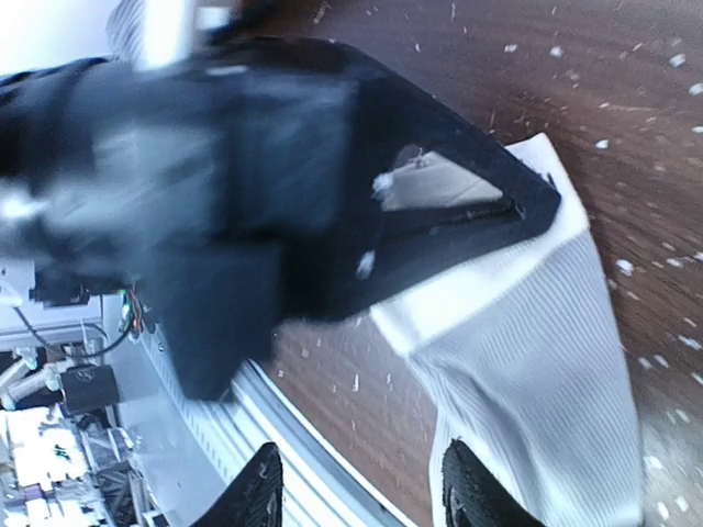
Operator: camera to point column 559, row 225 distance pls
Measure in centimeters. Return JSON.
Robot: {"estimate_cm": 10.9}
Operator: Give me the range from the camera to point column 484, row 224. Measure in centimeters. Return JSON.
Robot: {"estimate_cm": 10.2}
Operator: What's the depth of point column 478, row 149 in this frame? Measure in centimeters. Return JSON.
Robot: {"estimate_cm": 8.1}
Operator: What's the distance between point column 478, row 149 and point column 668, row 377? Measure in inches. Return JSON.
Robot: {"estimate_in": 4.1}
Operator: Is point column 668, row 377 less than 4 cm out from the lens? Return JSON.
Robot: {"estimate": false}
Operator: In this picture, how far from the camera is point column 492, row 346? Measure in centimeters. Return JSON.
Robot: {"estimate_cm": 12.0}
